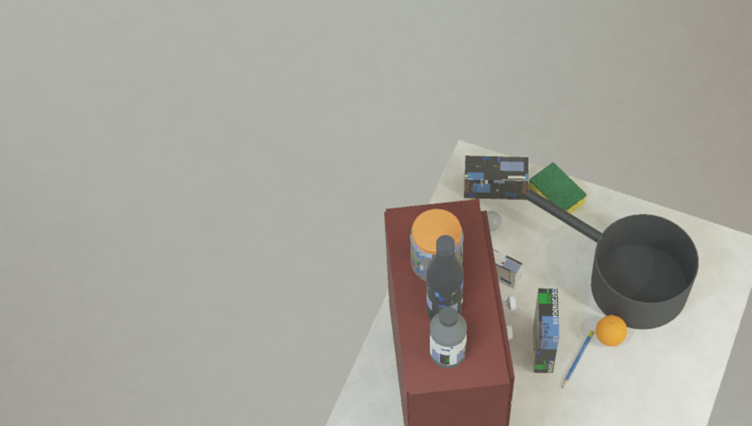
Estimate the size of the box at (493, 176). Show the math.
Real span: about 12.8 cm
Opposite edges: (465, 176), (528, 178)
Apparent span = sqrt((528 - 465)^2 + (178 - 176)^2) = 63 px
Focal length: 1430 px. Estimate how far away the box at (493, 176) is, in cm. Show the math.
Distance from the camera = focal length * real span / apparent span = 1430 * 12.8 / 63 = 290.5 cm
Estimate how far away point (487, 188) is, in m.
2.94
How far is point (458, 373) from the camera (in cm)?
238.2
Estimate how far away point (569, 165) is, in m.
3.86
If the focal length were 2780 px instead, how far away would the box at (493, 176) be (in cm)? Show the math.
Distance from the camera = focal length * real span / apparent span = 2780 * 12.8 / 63 = 564.8 cm
